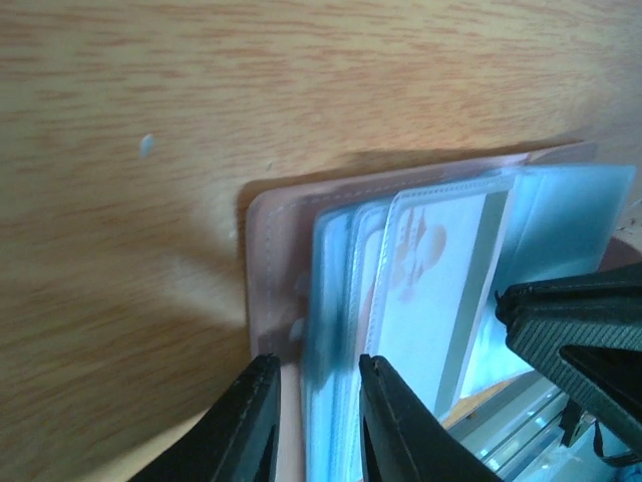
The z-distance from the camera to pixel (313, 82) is 80 mm.
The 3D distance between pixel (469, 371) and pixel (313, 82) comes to 124 mm.
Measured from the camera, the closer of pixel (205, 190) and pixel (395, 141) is pixel (205, 190).
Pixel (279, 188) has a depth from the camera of 84 mm.
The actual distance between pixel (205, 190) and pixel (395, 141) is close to 50 mm.
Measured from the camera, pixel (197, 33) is 64 mm away.
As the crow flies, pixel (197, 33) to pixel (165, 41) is 6 mm.
